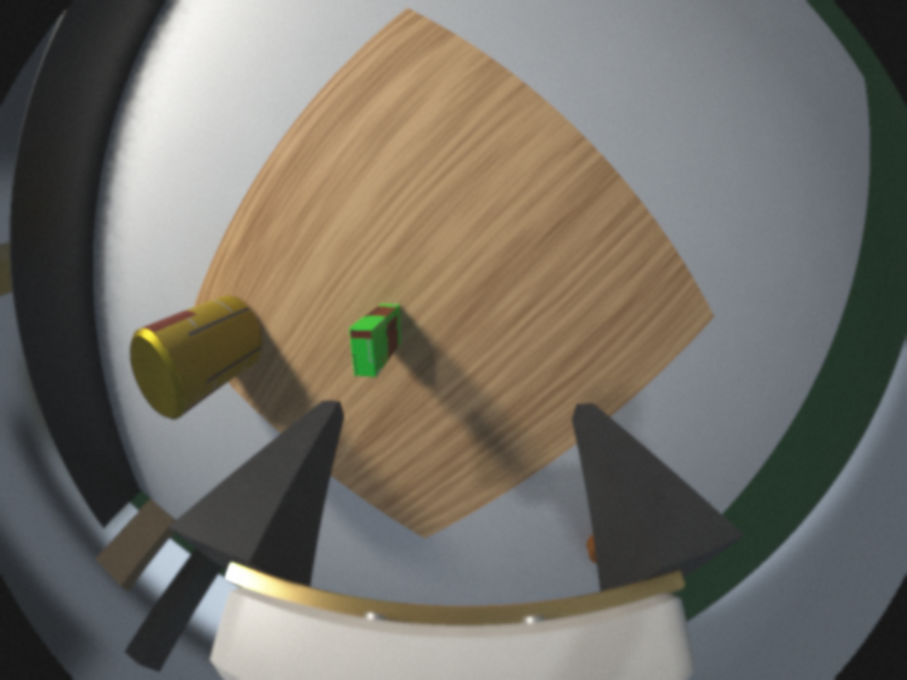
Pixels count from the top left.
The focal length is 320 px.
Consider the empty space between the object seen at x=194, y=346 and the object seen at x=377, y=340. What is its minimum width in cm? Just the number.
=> 11.9
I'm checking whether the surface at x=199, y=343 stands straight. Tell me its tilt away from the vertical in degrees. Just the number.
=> 0
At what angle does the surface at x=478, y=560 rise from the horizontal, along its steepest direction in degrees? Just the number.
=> 0
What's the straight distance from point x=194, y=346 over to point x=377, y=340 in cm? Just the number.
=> 14.0
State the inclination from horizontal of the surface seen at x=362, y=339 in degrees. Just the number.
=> 0
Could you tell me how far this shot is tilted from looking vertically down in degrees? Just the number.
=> 20
